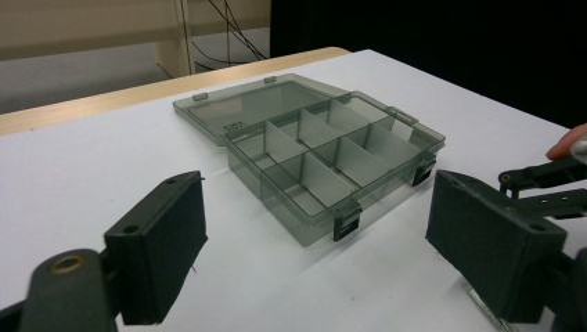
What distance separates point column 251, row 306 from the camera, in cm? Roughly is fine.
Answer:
21 cm
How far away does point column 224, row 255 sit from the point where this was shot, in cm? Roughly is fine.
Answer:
24 cm
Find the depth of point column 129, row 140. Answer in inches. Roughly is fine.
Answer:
13 in
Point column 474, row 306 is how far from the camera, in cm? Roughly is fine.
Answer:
22 cm
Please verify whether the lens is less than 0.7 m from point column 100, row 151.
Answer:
Yes
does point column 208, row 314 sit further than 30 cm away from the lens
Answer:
No
